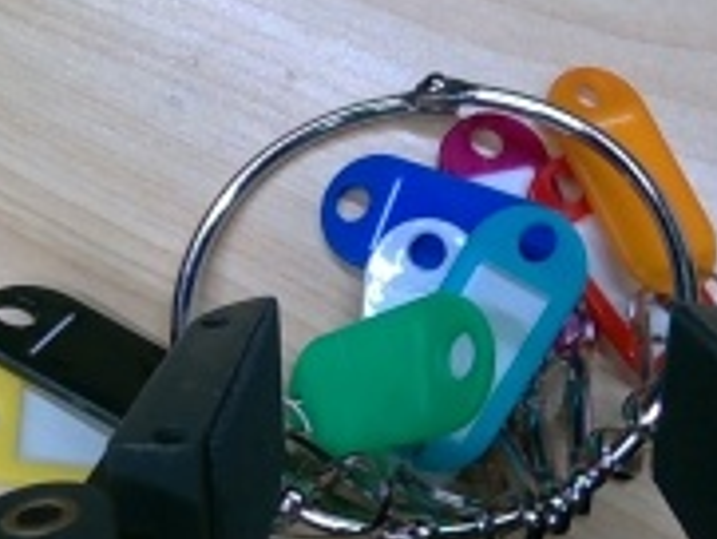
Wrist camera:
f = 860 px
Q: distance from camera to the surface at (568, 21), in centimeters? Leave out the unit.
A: 17.3
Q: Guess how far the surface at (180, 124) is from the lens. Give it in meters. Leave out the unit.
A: 0.170
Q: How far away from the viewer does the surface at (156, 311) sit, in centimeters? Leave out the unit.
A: 16.1
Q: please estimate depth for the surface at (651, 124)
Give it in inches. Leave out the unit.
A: 6.5
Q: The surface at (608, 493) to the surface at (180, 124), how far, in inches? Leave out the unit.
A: 4.2
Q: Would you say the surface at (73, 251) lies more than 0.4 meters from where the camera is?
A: no
